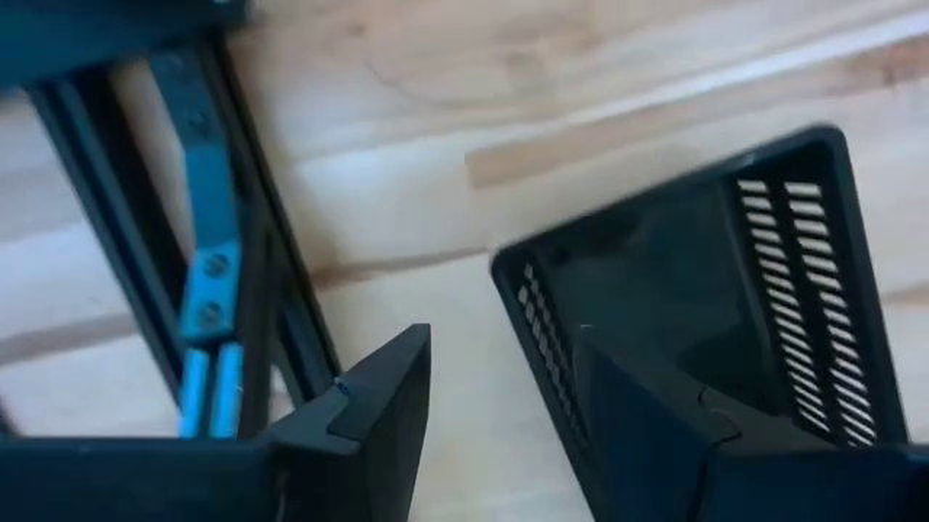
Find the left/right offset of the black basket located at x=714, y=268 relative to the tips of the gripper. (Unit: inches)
right: 3.9 inches

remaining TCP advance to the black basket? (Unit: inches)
3.9 inches

